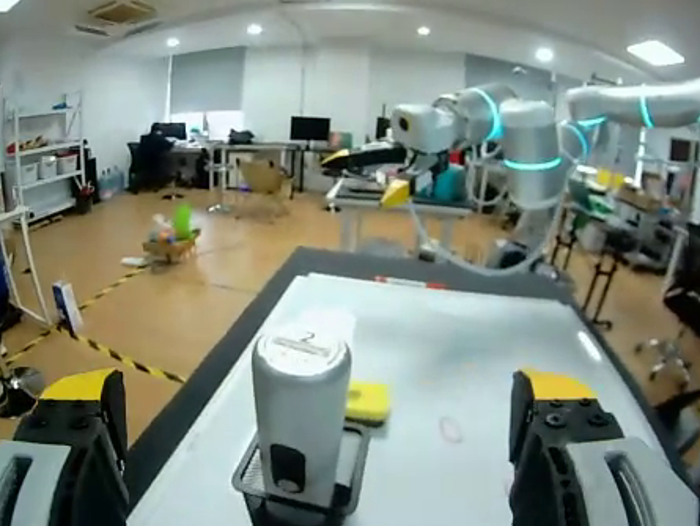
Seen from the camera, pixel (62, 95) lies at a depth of 9.1ft.
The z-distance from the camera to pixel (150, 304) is 6.0ft.
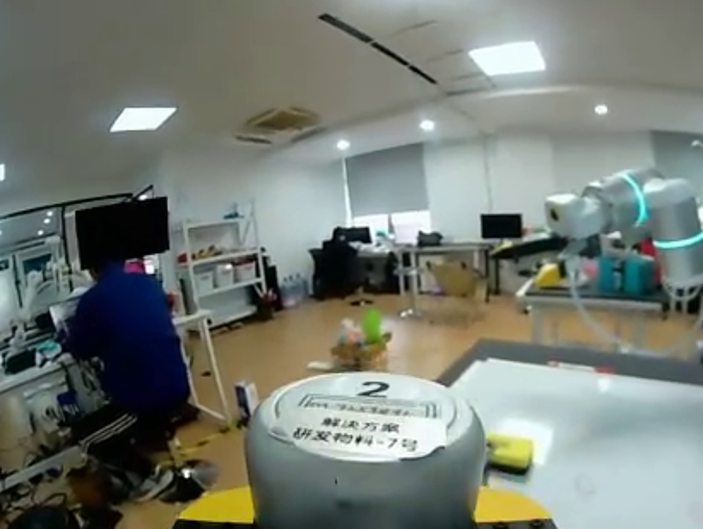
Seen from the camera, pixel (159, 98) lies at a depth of 9.3ft.
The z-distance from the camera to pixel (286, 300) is 18.4ft.
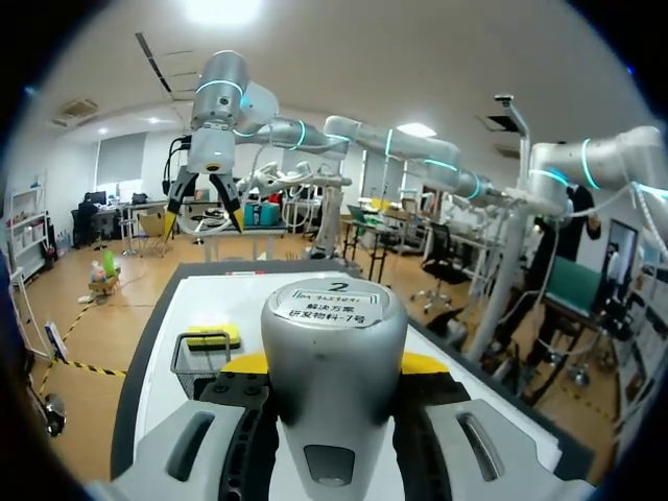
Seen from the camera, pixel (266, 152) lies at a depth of 14.8ft.
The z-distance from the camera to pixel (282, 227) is 5.5ft.
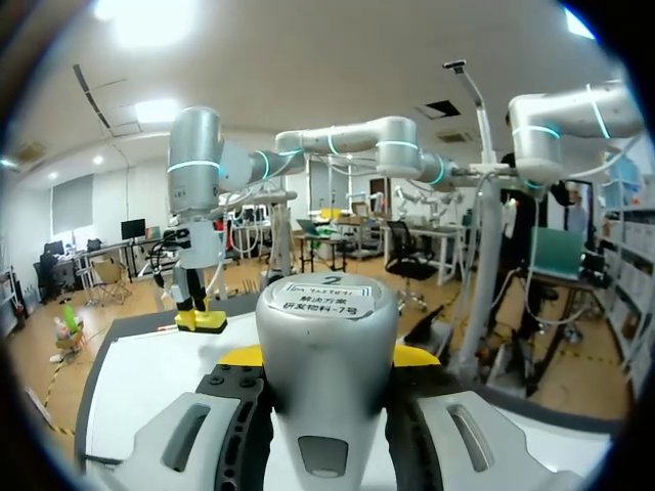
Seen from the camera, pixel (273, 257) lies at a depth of 7.5ft.
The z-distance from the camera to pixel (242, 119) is 9.4ft.
